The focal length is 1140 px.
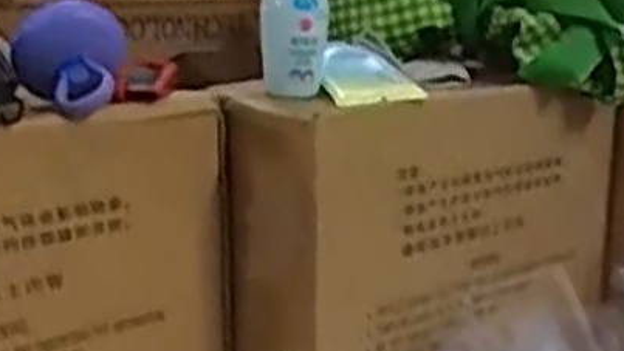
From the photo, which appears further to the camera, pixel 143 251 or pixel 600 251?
pixel 600 251

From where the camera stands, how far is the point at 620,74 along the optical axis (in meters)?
0.731

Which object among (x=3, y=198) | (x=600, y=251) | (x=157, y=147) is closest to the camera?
(x=3, y=198)

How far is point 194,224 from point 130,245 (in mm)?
39

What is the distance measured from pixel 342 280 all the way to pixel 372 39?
0.184 meters

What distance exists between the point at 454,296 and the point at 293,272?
0.123 meters

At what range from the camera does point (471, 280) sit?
0.718 metres

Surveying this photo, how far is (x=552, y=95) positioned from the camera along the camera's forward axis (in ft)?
2.409

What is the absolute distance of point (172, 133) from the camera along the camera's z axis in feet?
2.095

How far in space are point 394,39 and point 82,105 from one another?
0.251 meters

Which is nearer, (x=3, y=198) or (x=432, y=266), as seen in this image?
(x=3, y=198)

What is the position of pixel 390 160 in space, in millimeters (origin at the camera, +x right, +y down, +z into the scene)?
(45, -9, 655)

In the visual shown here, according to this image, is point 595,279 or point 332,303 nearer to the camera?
point 332,303

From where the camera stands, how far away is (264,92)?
689 millimetres

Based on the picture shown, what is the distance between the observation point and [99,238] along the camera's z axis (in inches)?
24.35

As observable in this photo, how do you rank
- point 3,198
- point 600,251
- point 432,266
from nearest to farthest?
point 3,198, point 432,266, point 600,251

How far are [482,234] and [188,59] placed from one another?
0.301m

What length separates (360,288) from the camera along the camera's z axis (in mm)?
655

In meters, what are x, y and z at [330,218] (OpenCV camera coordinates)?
(0.010, 0.024, 0.630)

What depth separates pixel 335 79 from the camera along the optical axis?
0.688 m

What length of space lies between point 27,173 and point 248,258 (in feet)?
0.472

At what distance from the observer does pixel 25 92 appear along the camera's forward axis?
60.1 cm

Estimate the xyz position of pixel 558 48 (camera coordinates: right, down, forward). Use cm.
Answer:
(15.8, -8.1, 72.9)
